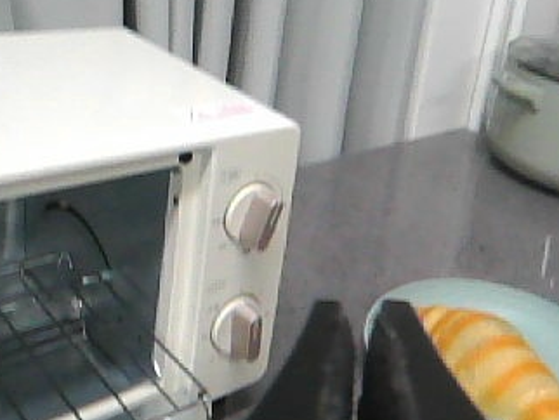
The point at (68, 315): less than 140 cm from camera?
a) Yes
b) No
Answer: a
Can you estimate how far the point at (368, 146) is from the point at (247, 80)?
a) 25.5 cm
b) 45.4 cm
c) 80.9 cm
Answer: a
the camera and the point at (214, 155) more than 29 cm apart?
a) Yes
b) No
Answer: a
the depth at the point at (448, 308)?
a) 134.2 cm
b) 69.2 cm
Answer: b
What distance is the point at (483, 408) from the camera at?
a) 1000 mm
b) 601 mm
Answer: b
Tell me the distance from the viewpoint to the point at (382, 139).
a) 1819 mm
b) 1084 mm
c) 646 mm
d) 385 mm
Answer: b
